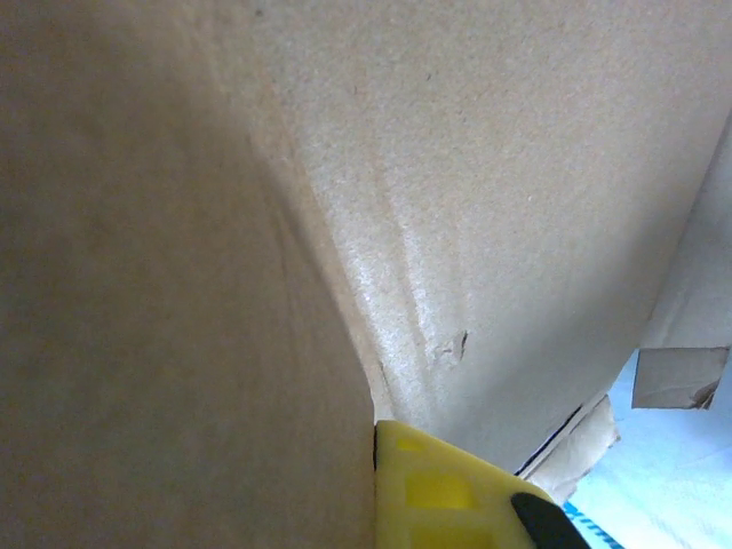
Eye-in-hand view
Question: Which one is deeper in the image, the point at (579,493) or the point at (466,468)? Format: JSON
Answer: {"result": "point at (579,493)"}

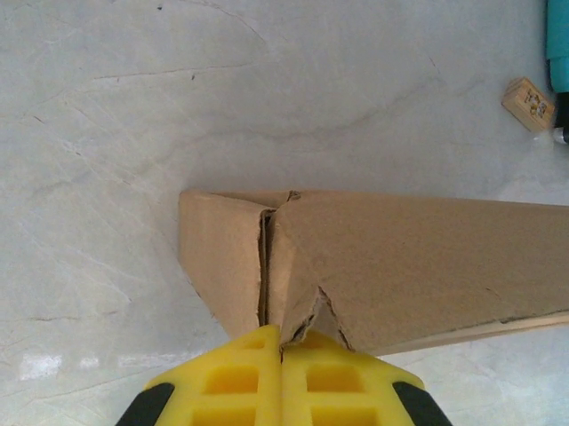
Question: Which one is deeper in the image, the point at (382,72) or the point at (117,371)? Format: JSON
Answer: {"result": "point at (382,72)"}

